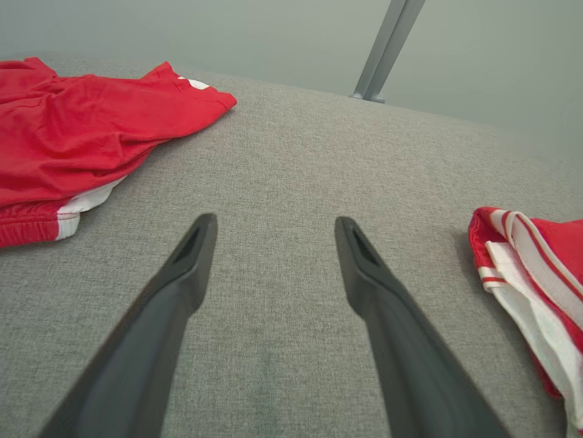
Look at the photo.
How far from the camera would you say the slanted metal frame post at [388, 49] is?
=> 24.7 in
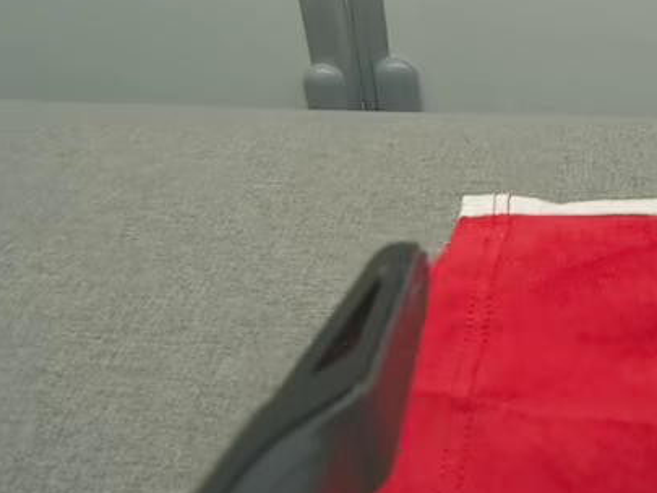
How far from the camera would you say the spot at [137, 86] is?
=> 31.4 in
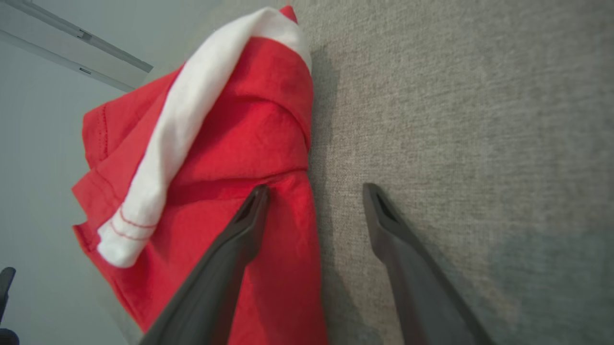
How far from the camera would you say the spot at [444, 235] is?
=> 3.2 in
